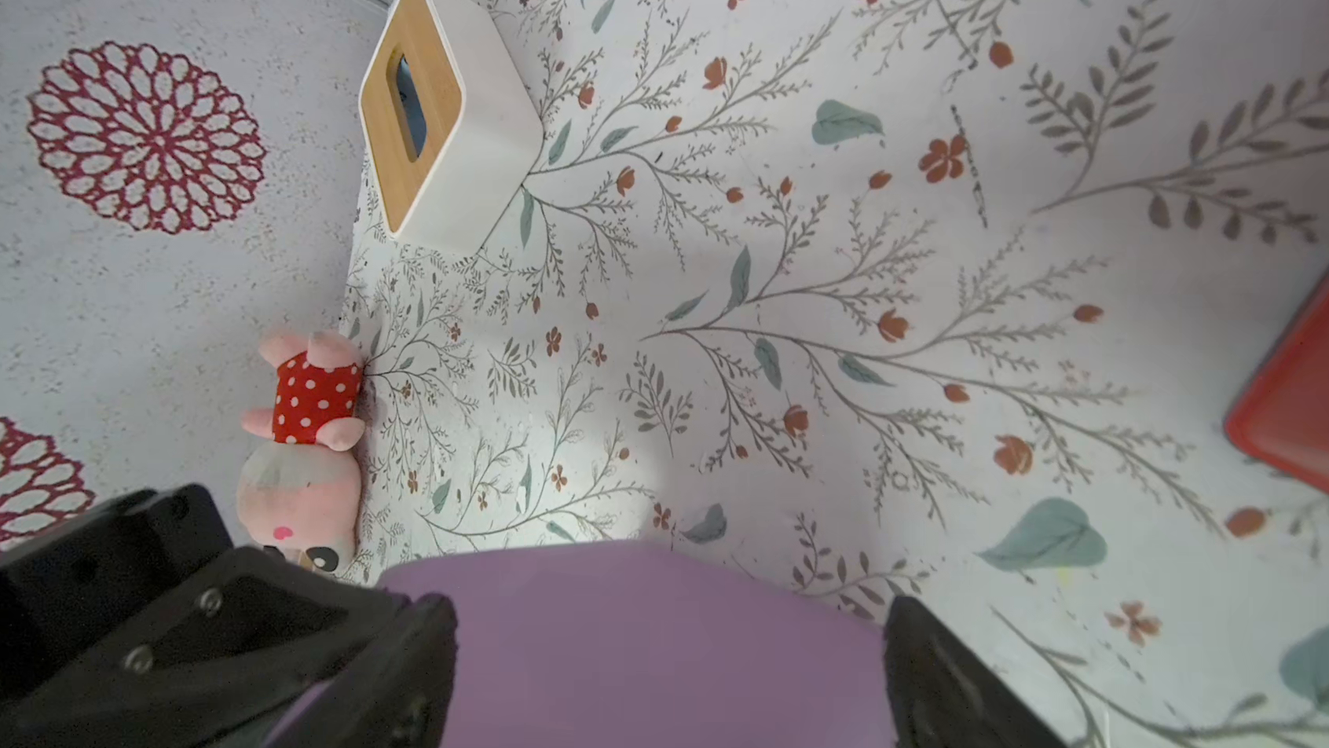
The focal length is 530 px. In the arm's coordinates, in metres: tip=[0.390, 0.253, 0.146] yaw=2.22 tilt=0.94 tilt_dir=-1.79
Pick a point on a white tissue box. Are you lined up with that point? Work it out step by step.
White tissue box: at (485, 129)
Going straight down, the gripper lands at: (908, 538)
Gap right in the picture ≈ -0.225 m
Gap up in the picture ≈ 0.213 m
Picture right, in the arm's axes = (cos(yaw), sin(yaw)) = (cos(2.22), sin(2.22)) = (-0.605, 0.797)
Picture up, in the arm's axes = (-sin(yaw), cos(yaw)) = (-0.797, -0.605)
Move = gap right × picture right + gap up × picture up = -0.225 × (-0.605, 0.797) + 0.213 × (-0.797, -0.605) = (-0.034, -0.308) m
Goal = tip + move = (0.390, 0.253) + (-0.034, -0.308) = (0.356, -0.055) m
Length of the move = √((-0.034)² + (-0.308)²) = 0.310 m
Lined up (within 0.02 m)? 0.310 ≥ 0.02, so no
